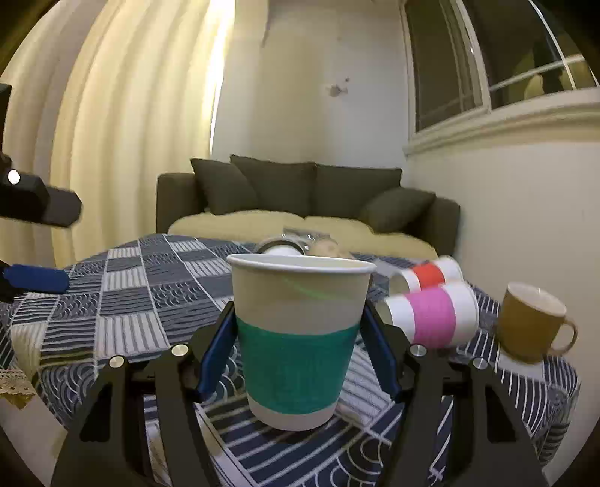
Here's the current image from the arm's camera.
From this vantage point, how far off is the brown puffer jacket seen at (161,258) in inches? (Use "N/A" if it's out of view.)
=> N/A
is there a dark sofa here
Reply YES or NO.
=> YES
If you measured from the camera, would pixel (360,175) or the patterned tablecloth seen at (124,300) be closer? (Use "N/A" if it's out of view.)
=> patterned tablecloth seen at (124,300)
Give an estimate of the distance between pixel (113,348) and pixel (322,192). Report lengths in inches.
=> 52.0
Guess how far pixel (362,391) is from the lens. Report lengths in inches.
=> 5.8
